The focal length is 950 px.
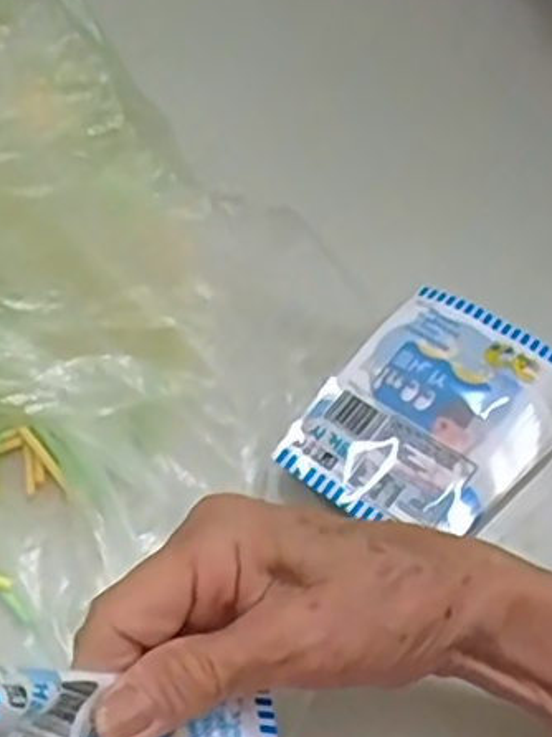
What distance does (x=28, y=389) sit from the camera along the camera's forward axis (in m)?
0.321

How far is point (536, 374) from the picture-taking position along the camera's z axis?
0.378 metres

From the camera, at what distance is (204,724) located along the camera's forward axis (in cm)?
25.4

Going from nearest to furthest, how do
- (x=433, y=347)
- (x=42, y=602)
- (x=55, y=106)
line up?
(x=55, y=106) < (x=42, y=602) < (x=433, y=347)

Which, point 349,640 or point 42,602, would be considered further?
point 42,602

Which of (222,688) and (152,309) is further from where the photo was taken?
(152,309)

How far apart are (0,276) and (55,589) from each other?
0.372 ft

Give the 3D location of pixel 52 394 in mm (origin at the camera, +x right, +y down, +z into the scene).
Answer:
(-76, 9, 323)

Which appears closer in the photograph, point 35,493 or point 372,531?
point 372,531

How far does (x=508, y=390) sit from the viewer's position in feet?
1.217

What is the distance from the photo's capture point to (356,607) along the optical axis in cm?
25.1

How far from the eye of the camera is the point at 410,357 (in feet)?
1.238

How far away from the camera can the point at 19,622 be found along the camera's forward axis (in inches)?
13.37

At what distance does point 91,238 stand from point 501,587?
0.183m

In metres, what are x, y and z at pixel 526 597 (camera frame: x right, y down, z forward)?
(0.073, 0.068, 0.275)

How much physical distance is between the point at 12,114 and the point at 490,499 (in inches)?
8.42

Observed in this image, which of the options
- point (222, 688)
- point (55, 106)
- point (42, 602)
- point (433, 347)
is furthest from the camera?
point (433, 347)

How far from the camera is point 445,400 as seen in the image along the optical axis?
14.49 inches

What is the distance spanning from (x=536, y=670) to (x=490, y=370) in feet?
0.431

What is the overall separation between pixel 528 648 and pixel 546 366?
0.135m

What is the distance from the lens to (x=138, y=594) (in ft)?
0.819

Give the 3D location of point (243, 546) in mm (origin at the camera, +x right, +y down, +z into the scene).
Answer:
(-9, 49, 255)

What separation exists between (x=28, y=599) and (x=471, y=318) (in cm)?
20.4
